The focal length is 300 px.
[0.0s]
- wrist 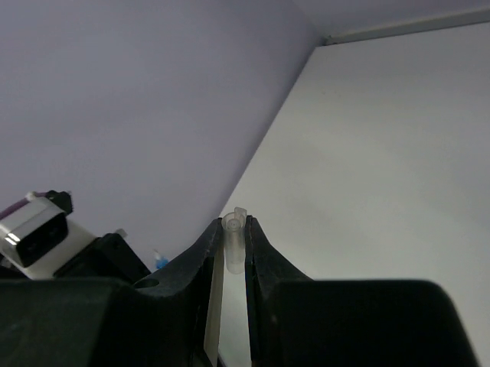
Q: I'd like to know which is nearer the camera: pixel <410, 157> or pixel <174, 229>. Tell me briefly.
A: Going with pixel <410, 157>.
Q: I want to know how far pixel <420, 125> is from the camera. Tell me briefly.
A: It's 45.2 cm away.
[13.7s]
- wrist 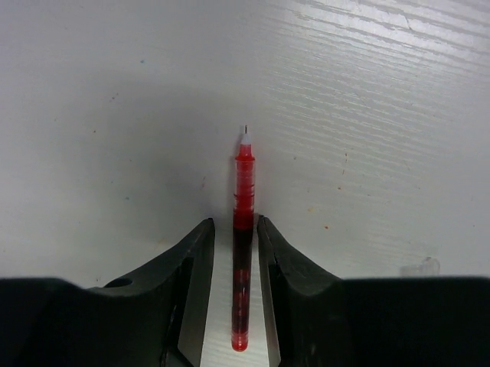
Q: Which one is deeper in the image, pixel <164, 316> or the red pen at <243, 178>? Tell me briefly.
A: The red pen at <243, 178>, I'd say.
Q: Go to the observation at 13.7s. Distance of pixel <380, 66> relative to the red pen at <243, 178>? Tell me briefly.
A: About 7.6 cm apart.
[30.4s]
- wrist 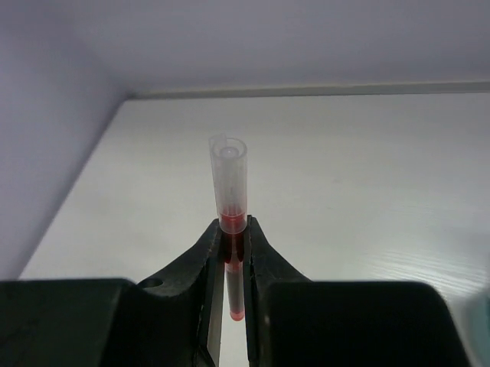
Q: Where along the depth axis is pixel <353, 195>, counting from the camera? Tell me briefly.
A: Pixel <353, 195> sits about 48.8 cm away.
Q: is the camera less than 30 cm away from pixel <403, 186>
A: no
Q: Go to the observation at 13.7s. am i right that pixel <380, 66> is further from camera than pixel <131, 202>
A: no
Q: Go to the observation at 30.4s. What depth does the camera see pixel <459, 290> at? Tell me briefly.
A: The depth is 37.5 cm.
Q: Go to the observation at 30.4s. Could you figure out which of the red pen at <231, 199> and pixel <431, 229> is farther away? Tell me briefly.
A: Pixel <431, 229> is further away.
